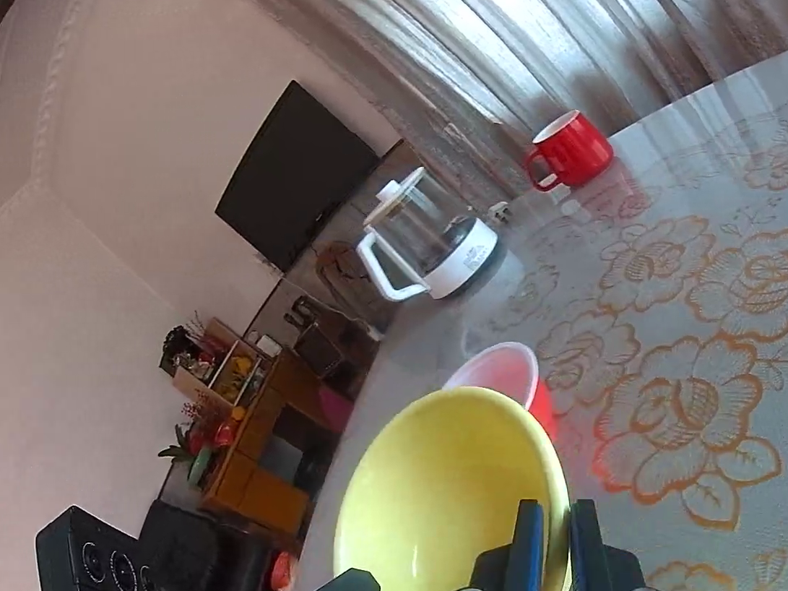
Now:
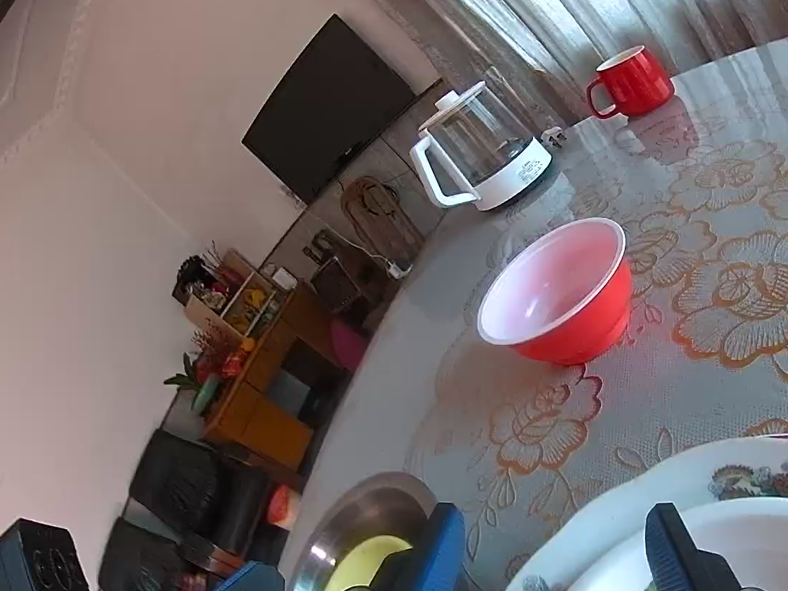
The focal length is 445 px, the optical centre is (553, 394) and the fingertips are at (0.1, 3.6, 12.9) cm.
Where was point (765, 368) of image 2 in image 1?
[674, 505]
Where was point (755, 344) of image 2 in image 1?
[667, 478]
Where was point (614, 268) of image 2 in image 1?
[530, 396]
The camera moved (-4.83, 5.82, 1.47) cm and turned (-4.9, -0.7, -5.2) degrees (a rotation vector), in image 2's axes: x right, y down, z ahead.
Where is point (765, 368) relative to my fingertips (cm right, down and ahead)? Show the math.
Same point in image 1: (674, 505)
Lens distortion: too large to triangulate
Depth ~ 21.0 cm
Right of the camera ~ 10.9 cm
Down from the camera ~ -1.4 cm
From the fingertips = (right, down, depth) - fingertips = (10.9, -1.4, 21.0) - (0.1, 3.6, 12.9) = (10.8, -5.0, 8.1) cm
Between the fingers? no
